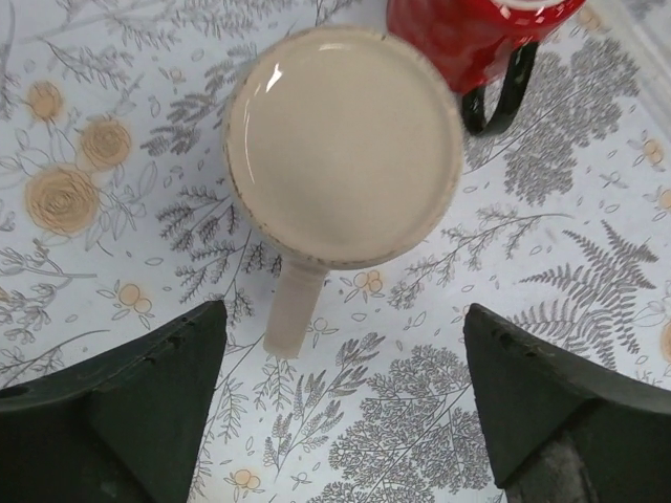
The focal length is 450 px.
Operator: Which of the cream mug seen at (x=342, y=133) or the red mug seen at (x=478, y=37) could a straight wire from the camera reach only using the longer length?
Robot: the red mug
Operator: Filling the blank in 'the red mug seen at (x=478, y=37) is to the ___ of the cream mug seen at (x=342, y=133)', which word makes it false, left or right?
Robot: left
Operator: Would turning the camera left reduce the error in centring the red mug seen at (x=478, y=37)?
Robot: no
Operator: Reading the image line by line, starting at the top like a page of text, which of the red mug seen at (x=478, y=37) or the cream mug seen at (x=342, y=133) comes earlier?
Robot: the red mug
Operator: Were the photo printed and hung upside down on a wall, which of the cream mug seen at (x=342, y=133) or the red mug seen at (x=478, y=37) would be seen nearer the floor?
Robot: the red mug
